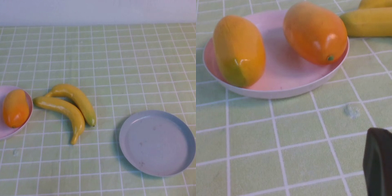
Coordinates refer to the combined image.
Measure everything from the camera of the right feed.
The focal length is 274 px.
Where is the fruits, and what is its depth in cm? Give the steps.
Pixel: (239, 50)
Opposite edges: (215, 54), (264, 47)
Apparent size = sqrt((264 - 215)**2 + (54 - 47)**2) = 49 px
Actual size ~ 5.6 cm
Depth = focal length * actual size / apparent size = 274 * 5.6 / 49 = 31.3 cm
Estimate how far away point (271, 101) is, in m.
0.32
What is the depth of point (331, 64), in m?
0.35
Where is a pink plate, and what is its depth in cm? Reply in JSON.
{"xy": [275, 64], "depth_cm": 37.4}
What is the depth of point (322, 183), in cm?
24.3
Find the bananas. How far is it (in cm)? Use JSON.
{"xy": [388, 21], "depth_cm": 37.9}
